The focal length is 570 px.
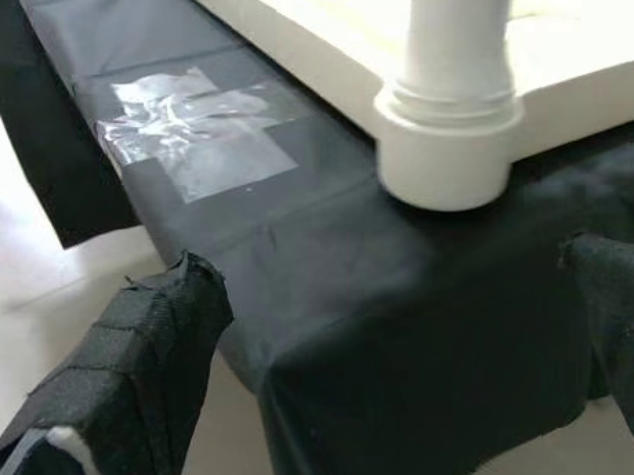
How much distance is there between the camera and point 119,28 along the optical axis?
0.460 meters

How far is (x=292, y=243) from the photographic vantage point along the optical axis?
0.738ft

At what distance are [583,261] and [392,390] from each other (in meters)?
0.120

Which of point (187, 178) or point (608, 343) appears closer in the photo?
point (608, 343)

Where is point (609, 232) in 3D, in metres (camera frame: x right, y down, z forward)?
(0.129, -0.002, 0.235)

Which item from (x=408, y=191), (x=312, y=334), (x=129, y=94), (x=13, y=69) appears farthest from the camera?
(x=13, y=69)

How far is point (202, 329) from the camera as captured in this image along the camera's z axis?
0.097m

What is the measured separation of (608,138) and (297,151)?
16.0 centimetres

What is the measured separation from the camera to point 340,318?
193 millimetres

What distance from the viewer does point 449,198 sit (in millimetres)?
225

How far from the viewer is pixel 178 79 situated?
36.7cm

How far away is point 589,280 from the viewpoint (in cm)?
9.4

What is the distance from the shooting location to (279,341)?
188 mm

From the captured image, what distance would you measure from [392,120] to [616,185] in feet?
0.357

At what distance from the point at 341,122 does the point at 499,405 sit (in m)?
0.166

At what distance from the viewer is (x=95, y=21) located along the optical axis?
475 mm

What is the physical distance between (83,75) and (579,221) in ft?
1.063

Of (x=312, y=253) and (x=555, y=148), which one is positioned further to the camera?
(x=555, y=148)

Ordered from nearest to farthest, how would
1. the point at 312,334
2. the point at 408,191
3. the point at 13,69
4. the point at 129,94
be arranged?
the point at 312,334 < the point at 408,191 < the point at 129,94 < the point at 13,69

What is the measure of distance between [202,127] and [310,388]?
0.176m

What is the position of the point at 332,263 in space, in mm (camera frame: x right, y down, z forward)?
(6, 10, 214)

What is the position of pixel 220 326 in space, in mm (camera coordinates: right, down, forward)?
(-18, 16, 107)

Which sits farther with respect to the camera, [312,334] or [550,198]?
[550,198]
